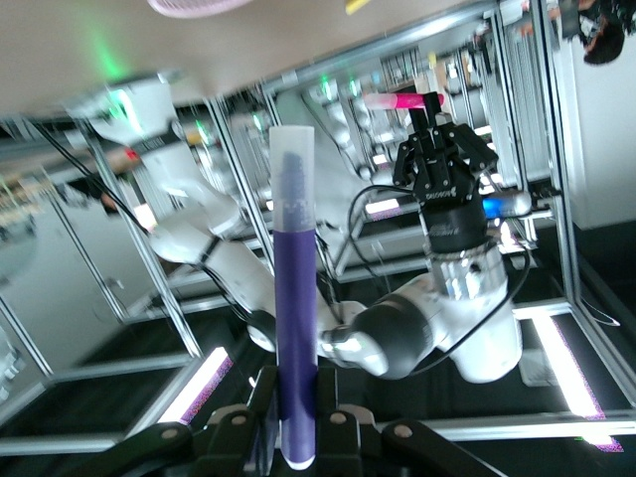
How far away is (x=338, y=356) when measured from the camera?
507 mm

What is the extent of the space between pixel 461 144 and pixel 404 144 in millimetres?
62

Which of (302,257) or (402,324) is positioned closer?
(302,257)

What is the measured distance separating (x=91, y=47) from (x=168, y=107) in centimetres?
30.9

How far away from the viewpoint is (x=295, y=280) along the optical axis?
0.14 meters

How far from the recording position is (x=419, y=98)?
0.41m

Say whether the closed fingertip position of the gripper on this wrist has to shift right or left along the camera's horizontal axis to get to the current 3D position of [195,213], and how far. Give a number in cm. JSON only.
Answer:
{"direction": "left", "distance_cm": 28.4}

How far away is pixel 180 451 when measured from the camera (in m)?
0.11

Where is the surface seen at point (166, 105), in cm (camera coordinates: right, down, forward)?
(-35.2, -31.2, 87.1)

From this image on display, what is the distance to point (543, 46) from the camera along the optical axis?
1.18 meters

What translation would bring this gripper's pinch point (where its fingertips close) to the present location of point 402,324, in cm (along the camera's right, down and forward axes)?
(10.9, 3.6, 30.0)

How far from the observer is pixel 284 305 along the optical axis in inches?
5.53

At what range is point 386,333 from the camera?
0.46 m

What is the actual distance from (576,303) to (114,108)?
63.28 inches

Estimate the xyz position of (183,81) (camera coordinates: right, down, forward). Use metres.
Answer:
(-0.373, -0.436, 1.037)

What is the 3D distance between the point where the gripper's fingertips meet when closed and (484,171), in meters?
0.34

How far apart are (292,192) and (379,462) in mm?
86

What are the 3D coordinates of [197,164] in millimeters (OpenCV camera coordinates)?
(-299, -189, 928)

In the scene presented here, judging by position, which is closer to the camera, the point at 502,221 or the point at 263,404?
the point at 263,404

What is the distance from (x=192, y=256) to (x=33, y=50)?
466 mm

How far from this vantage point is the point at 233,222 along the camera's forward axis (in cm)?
93.6

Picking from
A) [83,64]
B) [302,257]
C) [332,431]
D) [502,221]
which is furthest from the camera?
[83,64]

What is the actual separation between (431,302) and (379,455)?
396mm

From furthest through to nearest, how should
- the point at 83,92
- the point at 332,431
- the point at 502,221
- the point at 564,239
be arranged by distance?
the point at 564,239, the point at 83,92, the point at 502,221, the point at 332,431

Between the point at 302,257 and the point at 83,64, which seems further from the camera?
the point at 83,64

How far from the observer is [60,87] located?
28.41 inches

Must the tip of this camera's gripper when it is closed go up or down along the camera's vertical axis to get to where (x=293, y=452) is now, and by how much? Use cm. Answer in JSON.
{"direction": "down", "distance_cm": 2.2}
